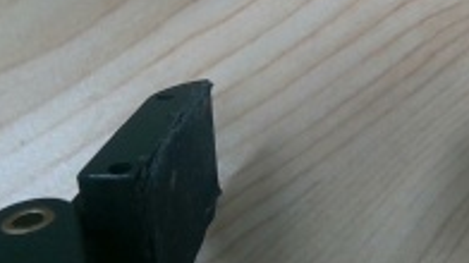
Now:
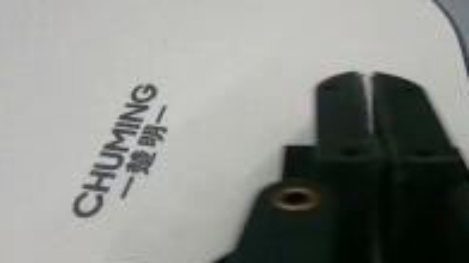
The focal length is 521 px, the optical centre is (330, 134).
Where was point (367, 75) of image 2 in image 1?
moved
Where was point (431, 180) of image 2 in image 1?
on the gripper
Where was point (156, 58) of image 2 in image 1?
out of view
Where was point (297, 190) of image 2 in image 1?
on the gripper
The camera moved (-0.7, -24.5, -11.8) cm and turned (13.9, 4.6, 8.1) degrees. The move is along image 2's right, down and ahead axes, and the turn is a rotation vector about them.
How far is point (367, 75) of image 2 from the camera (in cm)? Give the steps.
Match in image 1: it moved, so can't triangulate
Depth: about 12.4 cm
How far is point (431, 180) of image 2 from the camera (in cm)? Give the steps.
Match in image 1: it moves with the camera, so can't triangulate
Depth: about 8.1 cm
